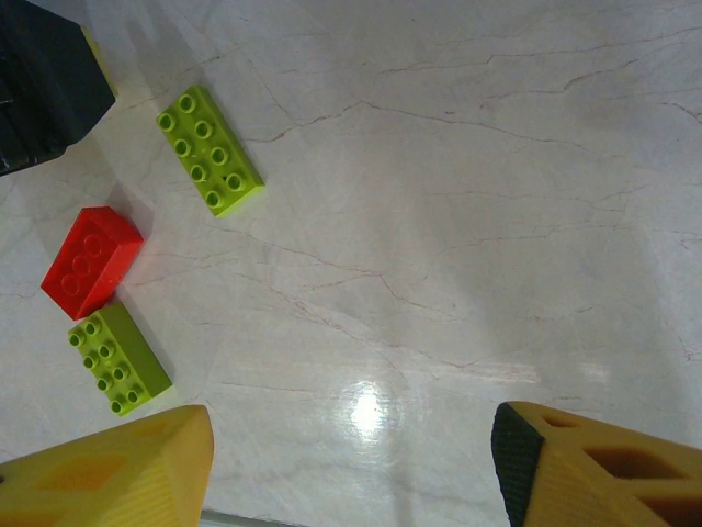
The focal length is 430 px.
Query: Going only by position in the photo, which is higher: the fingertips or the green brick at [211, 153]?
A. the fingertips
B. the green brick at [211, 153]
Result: B
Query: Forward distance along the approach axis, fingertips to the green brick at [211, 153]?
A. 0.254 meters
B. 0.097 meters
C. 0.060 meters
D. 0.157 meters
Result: D
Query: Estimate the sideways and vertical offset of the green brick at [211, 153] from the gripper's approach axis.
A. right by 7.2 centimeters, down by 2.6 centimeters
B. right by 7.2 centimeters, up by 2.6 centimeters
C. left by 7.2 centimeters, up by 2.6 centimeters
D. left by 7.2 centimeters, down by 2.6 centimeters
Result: C
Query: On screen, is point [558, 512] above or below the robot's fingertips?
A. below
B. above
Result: A
